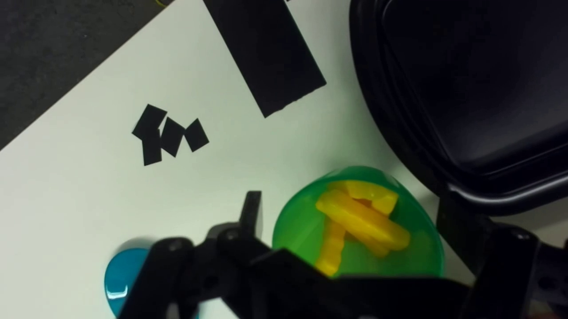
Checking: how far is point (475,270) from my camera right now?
12.8 cm
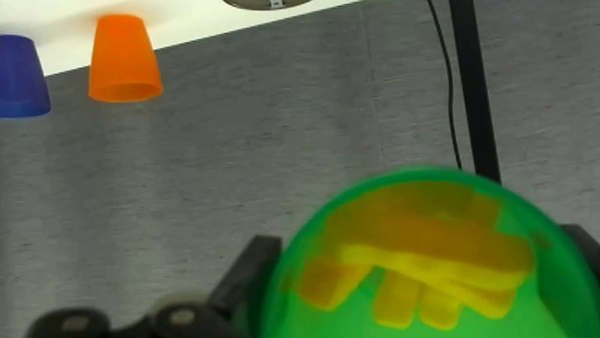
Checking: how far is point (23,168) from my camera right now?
136.6 cm
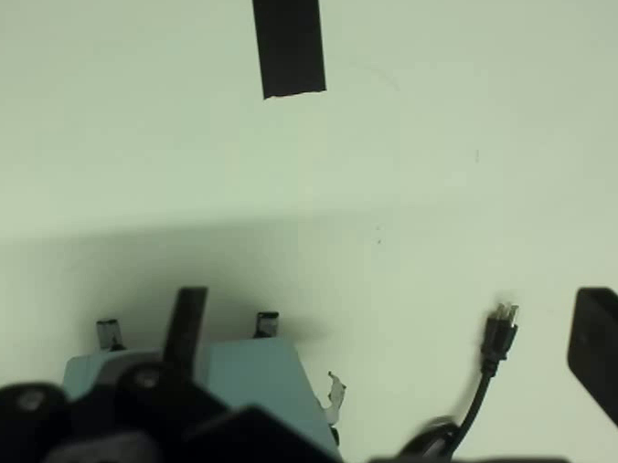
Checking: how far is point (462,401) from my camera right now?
66.7 cm
